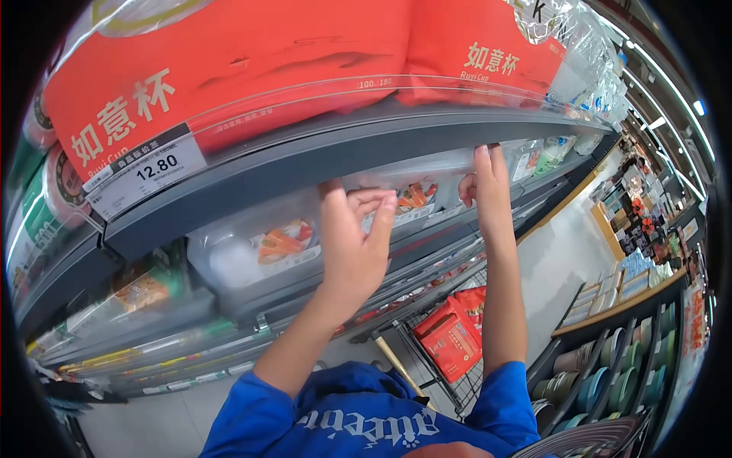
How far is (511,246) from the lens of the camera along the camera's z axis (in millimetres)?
279

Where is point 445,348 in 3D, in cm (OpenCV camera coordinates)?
(37.9, 51.5, 96.1)

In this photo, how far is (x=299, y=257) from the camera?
0.347 meters

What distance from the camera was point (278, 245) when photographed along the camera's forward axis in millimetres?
309

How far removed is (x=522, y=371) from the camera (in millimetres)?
282

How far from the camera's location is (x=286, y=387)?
291mm

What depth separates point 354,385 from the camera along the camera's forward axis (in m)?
0.485

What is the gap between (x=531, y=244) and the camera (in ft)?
6.940

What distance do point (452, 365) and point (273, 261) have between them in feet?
3.265

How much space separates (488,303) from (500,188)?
18.8 centimetres

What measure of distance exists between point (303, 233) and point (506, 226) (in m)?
0.276

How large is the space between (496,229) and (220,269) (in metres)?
0.380

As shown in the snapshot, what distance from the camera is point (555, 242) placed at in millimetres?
2274

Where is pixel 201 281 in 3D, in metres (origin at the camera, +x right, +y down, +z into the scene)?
(-0.263, 0.071, 0.310)

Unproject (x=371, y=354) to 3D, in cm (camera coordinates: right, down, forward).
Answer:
(5.4, 80.8, 148.9)

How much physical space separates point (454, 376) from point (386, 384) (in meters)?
0.627

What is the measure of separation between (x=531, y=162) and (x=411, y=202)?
45.6 centimetres

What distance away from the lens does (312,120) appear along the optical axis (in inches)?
6.17
